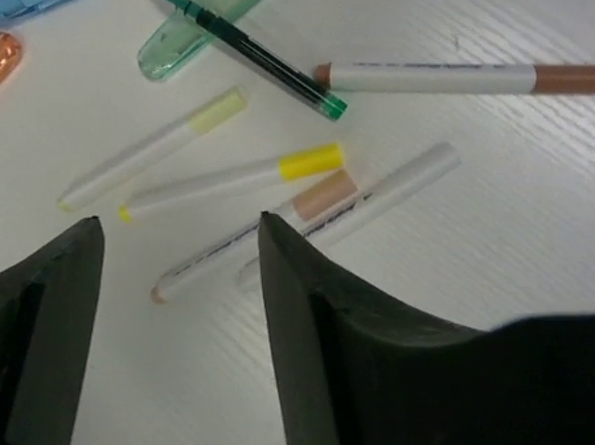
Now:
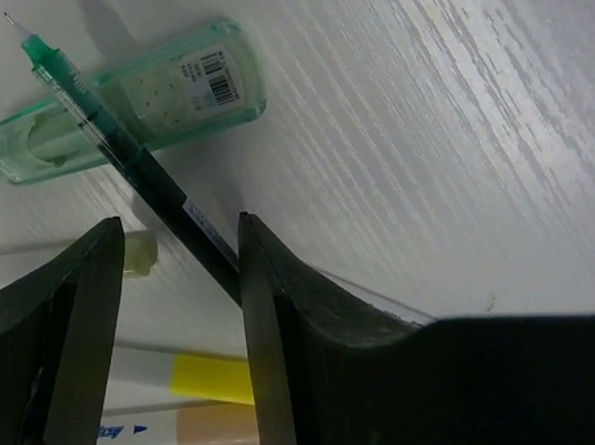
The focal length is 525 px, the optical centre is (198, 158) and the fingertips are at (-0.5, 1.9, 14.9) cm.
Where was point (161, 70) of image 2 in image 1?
out of view
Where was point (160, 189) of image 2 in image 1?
[233, 31]
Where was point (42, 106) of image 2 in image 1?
[164, 24]
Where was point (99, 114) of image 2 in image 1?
[190, 5]
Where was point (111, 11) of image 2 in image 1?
out of view
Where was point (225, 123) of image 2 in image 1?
out of view
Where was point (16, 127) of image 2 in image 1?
[153, 42]
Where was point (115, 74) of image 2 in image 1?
out of view
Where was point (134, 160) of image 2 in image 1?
[214, 21]
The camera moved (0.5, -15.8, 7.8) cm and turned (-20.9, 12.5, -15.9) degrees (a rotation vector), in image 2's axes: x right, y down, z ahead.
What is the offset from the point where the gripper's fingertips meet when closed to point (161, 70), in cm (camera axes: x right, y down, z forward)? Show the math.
In image 1: out of view, so can't triangulate
Estimated depth ≈ 13.8 cm
Right of the camera = (x − centre x) × depth ÷ focal length = (161 − 198) × 13.8 ÷ 525 = -1.0 cm
Down from the camera = (y − centre y) × depth ÷ focal length = (70 − 158) × 13.8 ÷ 525 = -2.3 cm
Offset = (right, down, depth) − fingertips = (-1.0, -2.3, 13.8) − (-0.5, 1.9, 14.9) = (-0.5, -4.2, -1.1) cm
Would the fingertips close on that exact spot? no
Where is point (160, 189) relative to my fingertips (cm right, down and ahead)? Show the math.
In image 1: (233, 31)
Lens distortion: small
With the camera's turn undone = (233, 31) rotated by (20.9, -12.5, 15.9) degrees = (184, -200)
Shift in y = -200 − 189 = -389 px
Pixels from centre = -200 − 158 = -358 px
Depth = (focal length × move down − pixels from centre × move ahead) ÷ shift = (525 × (-15.8) − (-358) × 7.8) ÷ (-389) = (-8295 − (-2792.4)) ÷ (-389) = -5502.6 ÷ (-389) = 14.1 cm
Right of the camera = (x − centre x) × depth ÷ focal length = (160 − 198) × 14.1 ÷ 525 = -1.0 cm
Down from the camera = (y − centre y) × depth ÷ focal length = (189 − 158) × 14.1 ÷ 525 = 0.8 cm
Offset = (right, down, depth) − fingertips = (-1.0, 0.8, 14.1) − (-0.5, 1.9, 14.9) = (-0.5, -1.1, -0.8) cm
Would the fingertips close on that exact spot? maybe
